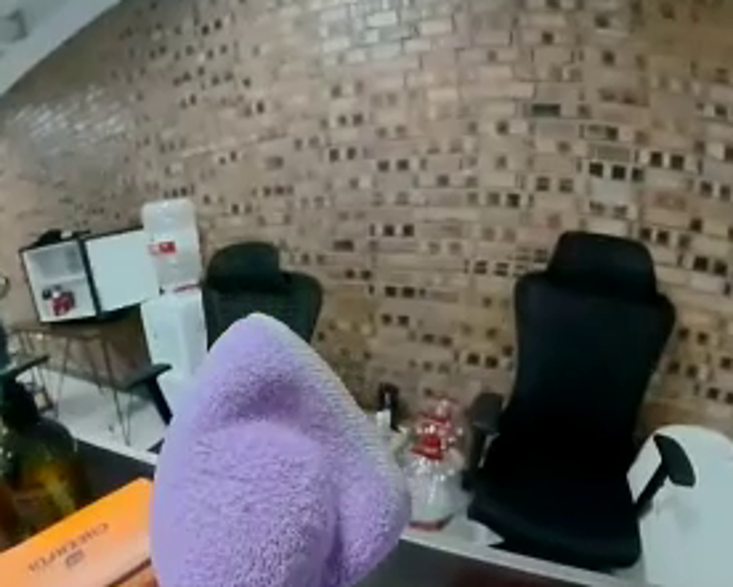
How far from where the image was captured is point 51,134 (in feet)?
9.970

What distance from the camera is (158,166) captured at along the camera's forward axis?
2695 mm

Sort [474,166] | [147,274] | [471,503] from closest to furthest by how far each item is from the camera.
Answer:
1. [471,503]
2. [474,166]
3. [147,274]

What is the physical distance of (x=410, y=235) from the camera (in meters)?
2.187

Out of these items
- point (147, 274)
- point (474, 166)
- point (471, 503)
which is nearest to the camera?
point (471, 503)

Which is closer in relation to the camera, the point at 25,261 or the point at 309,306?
the point at 309,306

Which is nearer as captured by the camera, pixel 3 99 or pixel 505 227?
pixel 505 227

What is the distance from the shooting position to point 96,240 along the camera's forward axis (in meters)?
2.460

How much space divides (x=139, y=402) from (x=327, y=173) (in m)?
2.648

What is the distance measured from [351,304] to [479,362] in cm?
75.4

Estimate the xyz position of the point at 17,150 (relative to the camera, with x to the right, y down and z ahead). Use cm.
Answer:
(-340.2, -183.5, 329.5)

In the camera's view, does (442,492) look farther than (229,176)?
No

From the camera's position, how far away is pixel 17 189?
11.333 feet

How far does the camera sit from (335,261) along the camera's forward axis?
2.364m

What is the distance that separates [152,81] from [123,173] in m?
0.751

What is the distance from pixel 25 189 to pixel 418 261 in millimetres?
4068

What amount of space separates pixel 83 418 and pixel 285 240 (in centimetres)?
262.7

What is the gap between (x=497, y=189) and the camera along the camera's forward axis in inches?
78.97

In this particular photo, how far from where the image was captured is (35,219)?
3438mm

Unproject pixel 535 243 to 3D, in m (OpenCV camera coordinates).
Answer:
(0.768, -0.246, 1.992)

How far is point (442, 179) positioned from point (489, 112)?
1.194ft

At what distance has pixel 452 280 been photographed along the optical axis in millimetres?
2158

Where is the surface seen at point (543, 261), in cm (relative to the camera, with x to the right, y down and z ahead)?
(81.1, -16.6, 199.8)
